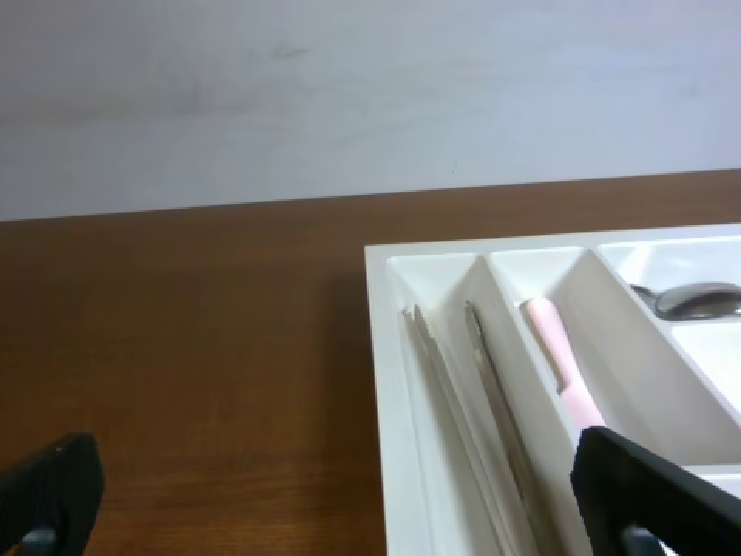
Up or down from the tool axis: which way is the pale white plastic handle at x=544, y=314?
down

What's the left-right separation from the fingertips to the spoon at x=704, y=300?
right 10.7 in

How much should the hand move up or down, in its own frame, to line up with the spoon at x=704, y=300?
down 4.2 in

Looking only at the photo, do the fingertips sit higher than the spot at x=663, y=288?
no

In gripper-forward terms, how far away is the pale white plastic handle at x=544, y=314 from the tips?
approx. 10.4 in

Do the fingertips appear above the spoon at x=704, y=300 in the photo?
no

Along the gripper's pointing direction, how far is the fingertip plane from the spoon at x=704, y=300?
approx. 10.1 in

